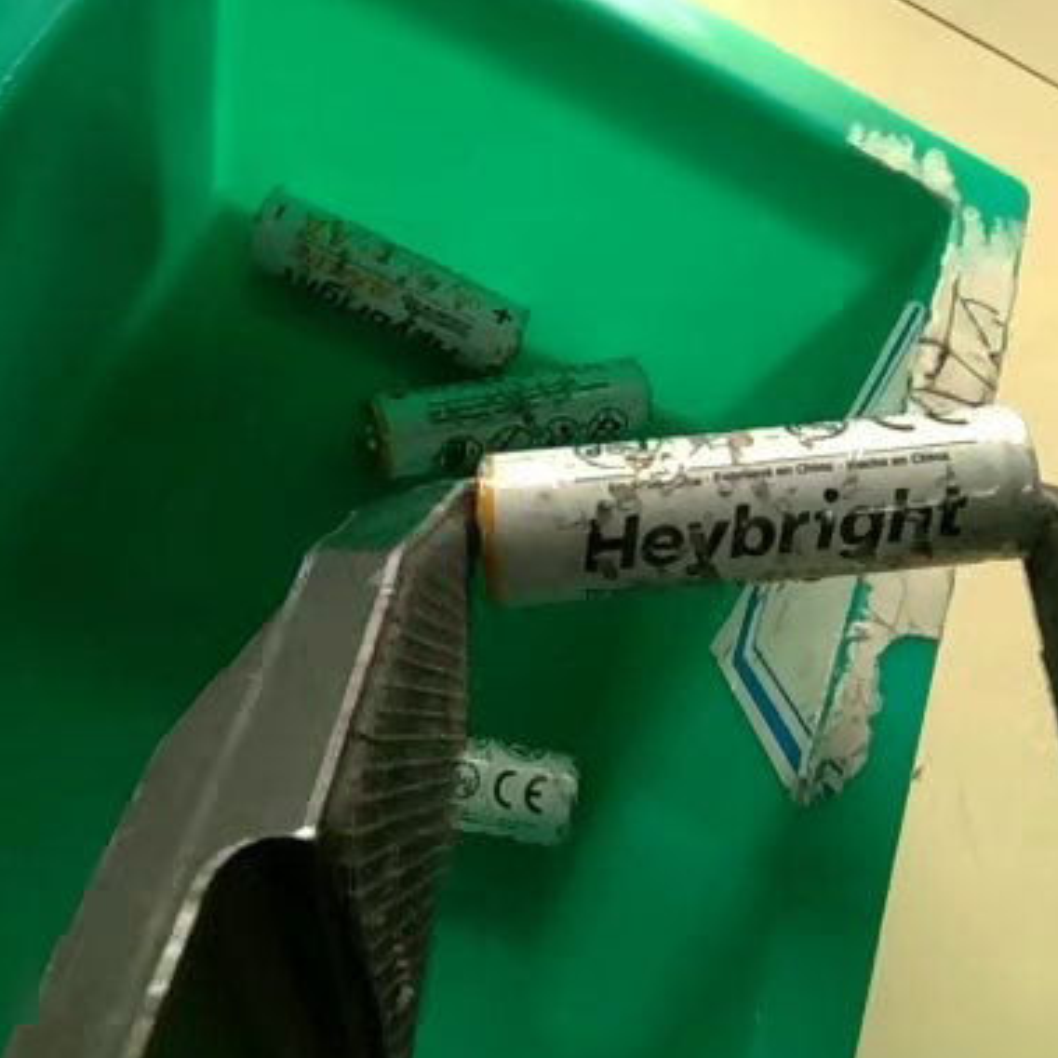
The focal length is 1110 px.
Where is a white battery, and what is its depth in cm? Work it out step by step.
Position in the image: (757, 509)
Edge pixels: (482, 534), (1037, 478)
Apparent span = sqrt((1037 - 482)^2 + (534 - 478)^2) = 558 px
Actual span ≈ 4.9 cm
Depth = focal length * actual span / apparent span = 1110 * 4.9 / 558 = 9.7 cm
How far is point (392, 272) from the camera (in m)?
0.181
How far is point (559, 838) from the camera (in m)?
0.157
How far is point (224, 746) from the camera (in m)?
0.064
